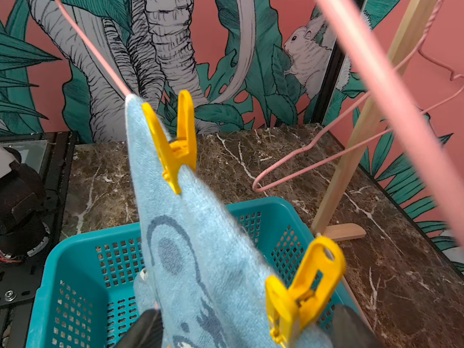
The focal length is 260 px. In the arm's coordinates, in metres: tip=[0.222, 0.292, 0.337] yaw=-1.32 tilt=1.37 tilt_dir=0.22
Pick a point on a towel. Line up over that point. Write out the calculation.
Towel: pixel (205, 274)
Spot straight below the gripper: below the picture
Gap right in the picture ≈ -0.016 m
Gap up in the picture ≈ 0.034 m
Picture right, in the arm's axes = (cos(yaw), sin(yaw)) = (cos(-1.32), sin(-1.32)) = (0.248, -0.969)
Picture up, in the arm's axes = (-sin(yaw), cos(yaw)) = (0.969, 0.248)
Move = gap right · picture right + gap up · picture up = -0.016 · (0.248, -0.969) + 0.034 · (0.969, 0.248) = (0.029, 0.024) m
Target = tip + move = (0.222, 0.292) + (0.029, 0.024) = (0.251, 0.316) m
Distance to move = √(0.029² + 0.024²) = 0.038 m
Lined up before moving (within 0.02 m)? 0.038 ≥ 0.02, so no
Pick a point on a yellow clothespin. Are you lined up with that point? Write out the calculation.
Yellow clothespin: pixel (177, 154)
Spot straight below the gripper: below the picture
Gap right in the picture ≈ -0.040 m
Gap up in the picture ≈ 0.074 m
Picture right, in the arm's axes = (cos(yaw), sin(yaw)) = (cos(-1.32), sin(-1.32)) = (0.248, -0.969)
Picture up, in the arm's axes = (-sin(yaw), cos(yaw)) = (0.969, 0.248)
Move = gap right · picture right + gap up · picture up = -0.040 · (0.248, -0.969) + 0.074 · (0.969, 0.248) = (0.062, 0.057) m
Target = tip + move = (0.222, 0.292) + (0.062, 0.057) = (0.284, 0.349) m
Distance to move = √(0.062² + 0.057²) = 0.084 m
Lined up (within 0.02 m)? 0.084 ≥ 0.02, so no
